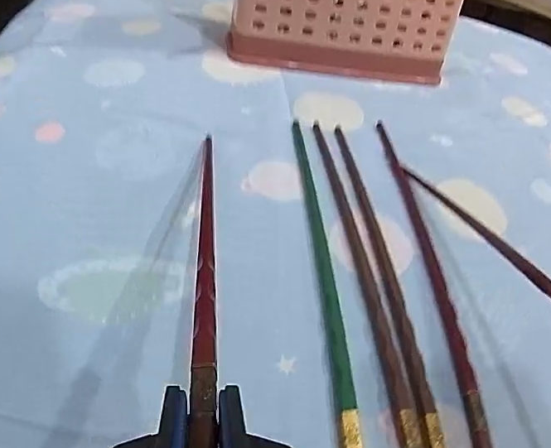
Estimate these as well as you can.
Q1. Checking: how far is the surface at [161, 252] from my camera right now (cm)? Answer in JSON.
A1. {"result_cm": 24.1}

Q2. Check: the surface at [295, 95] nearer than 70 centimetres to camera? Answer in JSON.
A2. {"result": true}

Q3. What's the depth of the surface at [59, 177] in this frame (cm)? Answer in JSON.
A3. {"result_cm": 26.7}

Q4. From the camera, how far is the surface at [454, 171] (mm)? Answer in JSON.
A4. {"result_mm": 331}

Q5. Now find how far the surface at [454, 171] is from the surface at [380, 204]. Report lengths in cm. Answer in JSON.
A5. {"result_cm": 7.6}

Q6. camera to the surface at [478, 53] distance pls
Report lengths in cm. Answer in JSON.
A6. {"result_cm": 50.1}

